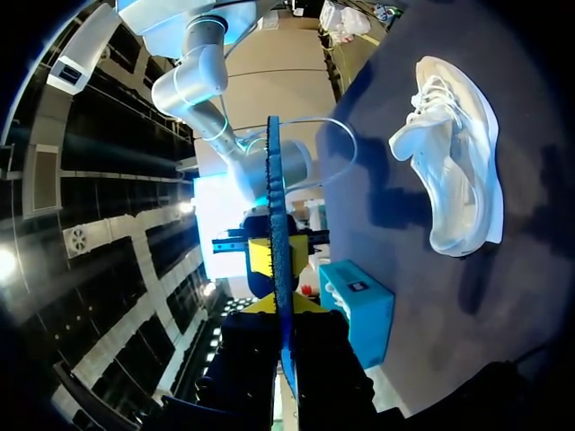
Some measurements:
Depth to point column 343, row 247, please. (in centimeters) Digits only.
84.4
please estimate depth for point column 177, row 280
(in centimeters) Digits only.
474.5
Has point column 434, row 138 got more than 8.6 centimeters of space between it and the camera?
yes
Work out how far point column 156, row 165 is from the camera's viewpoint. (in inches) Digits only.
169.2
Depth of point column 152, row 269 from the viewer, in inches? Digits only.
149.7
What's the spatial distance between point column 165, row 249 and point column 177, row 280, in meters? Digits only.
1.013
